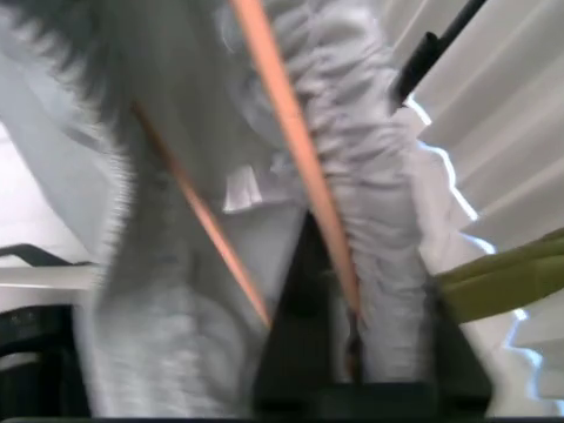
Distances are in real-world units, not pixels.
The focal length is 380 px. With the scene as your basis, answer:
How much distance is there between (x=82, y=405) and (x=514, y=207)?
128.3 cm

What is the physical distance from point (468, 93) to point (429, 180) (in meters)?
0.35

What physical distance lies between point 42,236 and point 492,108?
1.42m

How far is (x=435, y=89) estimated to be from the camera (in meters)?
1.46

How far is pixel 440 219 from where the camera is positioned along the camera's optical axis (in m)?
1.38

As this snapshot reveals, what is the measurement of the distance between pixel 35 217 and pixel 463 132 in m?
1.40

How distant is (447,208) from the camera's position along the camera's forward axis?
4.615ft

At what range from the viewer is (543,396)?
1.14 m

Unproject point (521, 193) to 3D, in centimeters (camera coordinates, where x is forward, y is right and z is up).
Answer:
(116.4, 78.1, 6.0)

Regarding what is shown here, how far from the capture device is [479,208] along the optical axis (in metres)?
1.36

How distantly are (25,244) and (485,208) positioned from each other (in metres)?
1.41

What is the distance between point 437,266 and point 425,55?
0.87 metres

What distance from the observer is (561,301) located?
1.11 m

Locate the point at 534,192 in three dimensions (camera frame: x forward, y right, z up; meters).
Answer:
(1.109, 0.788, 0.061)

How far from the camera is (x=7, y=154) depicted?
1.09m

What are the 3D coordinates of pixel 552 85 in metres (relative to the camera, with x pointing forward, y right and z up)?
(1.018, 0.784, 0.367)

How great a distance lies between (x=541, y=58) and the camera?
1035mm

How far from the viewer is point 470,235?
1.37 metres
